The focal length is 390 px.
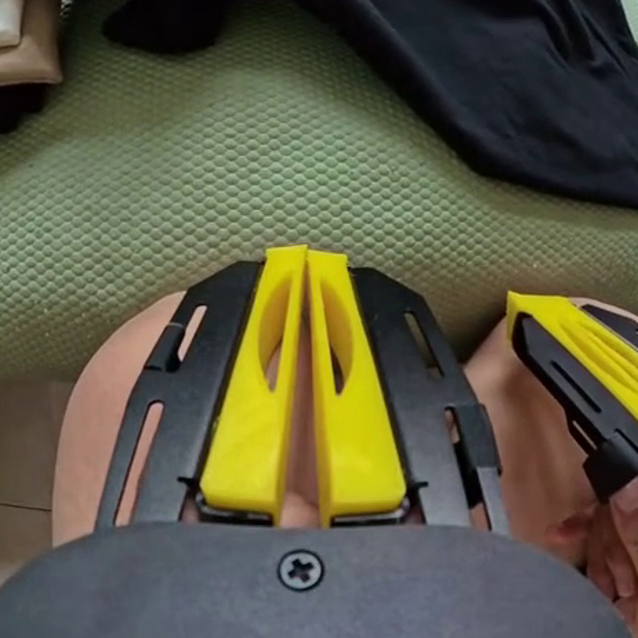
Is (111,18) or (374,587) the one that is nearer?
(374,587)

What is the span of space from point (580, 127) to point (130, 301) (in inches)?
12.65

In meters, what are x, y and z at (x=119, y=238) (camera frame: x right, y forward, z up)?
(-0.108, 0.190, 0.042)

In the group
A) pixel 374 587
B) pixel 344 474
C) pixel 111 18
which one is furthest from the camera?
pixel 111 18

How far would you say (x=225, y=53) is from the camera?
199mm

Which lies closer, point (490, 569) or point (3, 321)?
point (490, 569)

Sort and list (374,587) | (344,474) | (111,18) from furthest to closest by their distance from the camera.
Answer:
(111,18) → (344,474) → (374,587)

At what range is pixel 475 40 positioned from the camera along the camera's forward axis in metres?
0.205

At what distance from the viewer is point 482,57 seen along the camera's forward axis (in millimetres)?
206

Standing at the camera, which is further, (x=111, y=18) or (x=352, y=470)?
(x=111, y=18)

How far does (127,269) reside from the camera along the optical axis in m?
0.194

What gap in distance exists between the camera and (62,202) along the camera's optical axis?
18.4 cm

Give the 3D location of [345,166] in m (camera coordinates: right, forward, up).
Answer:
(0.015, 0.203, 0.084)

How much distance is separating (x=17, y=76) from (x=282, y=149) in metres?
0.164

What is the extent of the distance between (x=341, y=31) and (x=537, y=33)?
0.158 m

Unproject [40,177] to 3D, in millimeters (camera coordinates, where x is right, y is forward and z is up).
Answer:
(-164, 182, 79)

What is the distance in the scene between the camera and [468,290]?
0.230 m

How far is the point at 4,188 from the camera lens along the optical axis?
0.177m

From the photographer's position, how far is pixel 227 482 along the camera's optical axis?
0.219 ft

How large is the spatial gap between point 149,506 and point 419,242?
0.190 meters

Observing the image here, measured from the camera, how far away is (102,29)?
18.3cm

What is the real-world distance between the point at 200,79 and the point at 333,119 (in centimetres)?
8.5

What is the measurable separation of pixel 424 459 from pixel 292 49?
0.238 metres
